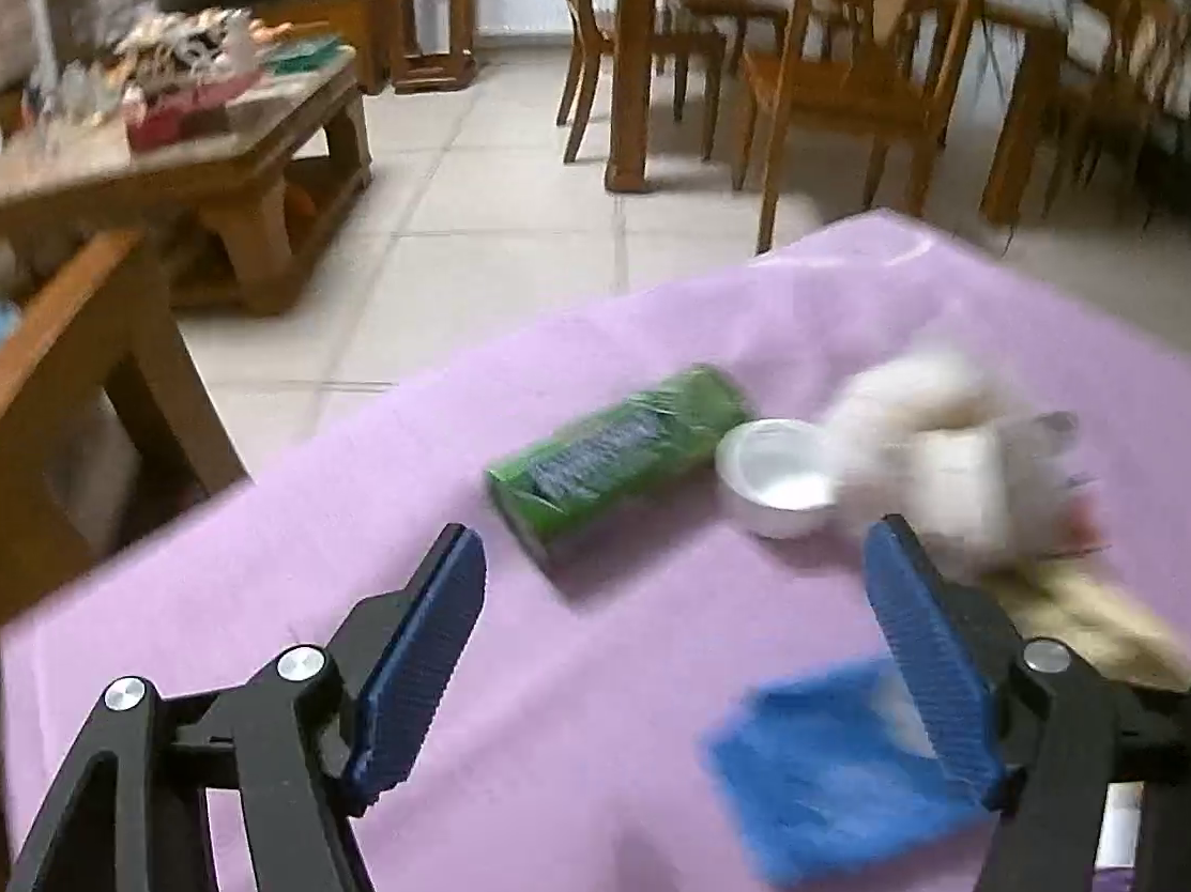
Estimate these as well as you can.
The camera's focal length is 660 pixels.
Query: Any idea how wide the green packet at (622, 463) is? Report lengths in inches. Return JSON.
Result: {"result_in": 1.2}
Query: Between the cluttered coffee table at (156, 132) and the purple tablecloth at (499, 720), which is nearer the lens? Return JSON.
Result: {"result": "purple tablecloth"}
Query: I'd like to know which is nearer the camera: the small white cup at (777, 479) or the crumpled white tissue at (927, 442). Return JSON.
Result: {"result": "crumpled white tissue"}
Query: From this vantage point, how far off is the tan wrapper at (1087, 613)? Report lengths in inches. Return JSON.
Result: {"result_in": 5.3}
